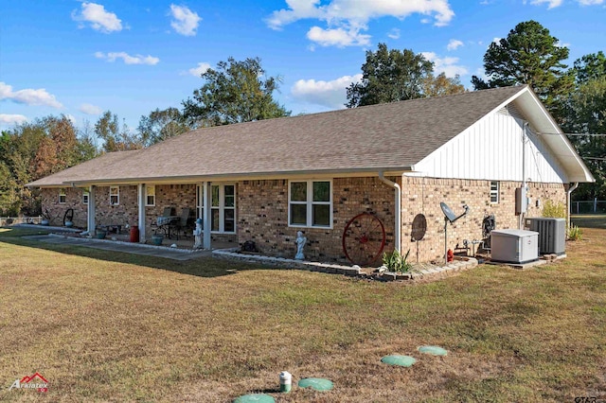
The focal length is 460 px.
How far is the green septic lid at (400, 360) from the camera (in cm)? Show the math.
Endpoints: (381, 358), (415, 362)
True size ≈ 37.4 cm
Size in the image = √((415 - 381)² + (362 - 358)²) = 34 px
Distance = focal length · true size / size in the image = 460 · 37.4 / 34 = 506.0 cm
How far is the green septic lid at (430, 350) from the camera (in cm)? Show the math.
Endpoints: (417, 348), (447, 352)
True size ≈ 35.1 cm
Size in the image = √((447 - 417)² + (352 - 348)²) = 30 px
Distance = focal length · true size / size in the image = 460 · 35.1 / 30 = 538.2 cm
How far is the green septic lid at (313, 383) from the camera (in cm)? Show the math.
Endpoints: (298, 382), (333, 386)
True size ≈ 33.7 cm
Size in the image = √((333 - 298)² + (386 - 382)²) = 35 px
Distance = focal length · true size / size in the image = 460 · 33.7 / 35 = 442.9 cm
